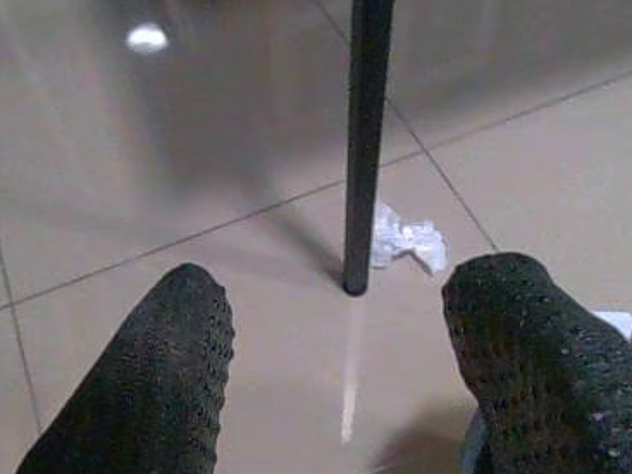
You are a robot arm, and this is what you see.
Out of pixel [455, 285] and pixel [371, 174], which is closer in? pixel [455, 285]
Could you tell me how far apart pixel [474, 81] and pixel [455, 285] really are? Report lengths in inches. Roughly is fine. 36 inches
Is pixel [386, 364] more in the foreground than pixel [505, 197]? yes
